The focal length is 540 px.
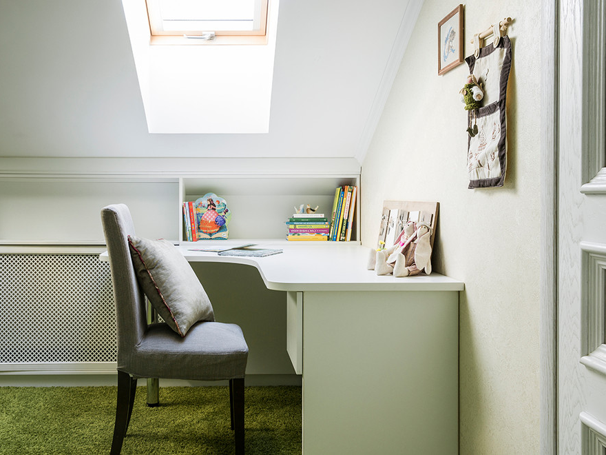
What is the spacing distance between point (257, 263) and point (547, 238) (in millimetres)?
1171

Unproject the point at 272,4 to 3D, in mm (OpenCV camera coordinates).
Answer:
(-137, -998, 2405)

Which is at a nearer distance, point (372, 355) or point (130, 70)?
point (372, 355)

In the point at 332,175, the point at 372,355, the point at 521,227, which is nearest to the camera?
the point at 521,227

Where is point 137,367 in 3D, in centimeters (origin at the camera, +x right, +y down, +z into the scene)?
(-55, 46, 178)

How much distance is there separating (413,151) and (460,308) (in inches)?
26.3

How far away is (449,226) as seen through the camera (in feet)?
5.51

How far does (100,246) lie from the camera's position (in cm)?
277

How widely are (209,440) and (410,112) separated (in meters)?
1.50

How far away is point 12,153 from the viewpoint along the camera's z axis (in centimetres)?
279

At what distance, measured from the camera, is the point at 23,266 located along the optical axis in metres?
2.77

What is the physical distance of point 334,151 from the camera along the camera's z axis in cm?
280

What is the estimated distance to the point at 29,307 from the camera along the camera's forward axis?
2777mm

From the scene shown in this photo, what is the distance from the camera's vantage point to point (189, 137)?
2.70 metres

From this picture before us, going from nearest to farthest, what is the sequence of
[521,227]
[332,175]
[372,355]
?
1. [521,227]
2. [372,355]
3. [332,175]

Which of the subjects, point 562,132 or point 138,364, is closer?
point 562,132

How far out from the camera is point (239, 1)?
2554 millimetres

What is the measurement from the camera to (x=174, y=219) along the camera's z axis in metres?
3.04

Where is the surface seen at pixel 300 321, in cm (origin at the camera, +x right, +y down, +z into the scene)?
(-1, 27, 155)

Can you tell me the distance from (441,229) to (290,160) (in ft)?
4.07

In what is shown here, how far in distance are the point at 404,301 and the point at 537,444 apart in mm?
518

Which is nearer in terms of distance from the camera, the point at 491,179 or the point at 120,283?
the point at 491,179

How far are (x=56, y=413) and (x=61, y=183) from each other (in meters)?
1.24
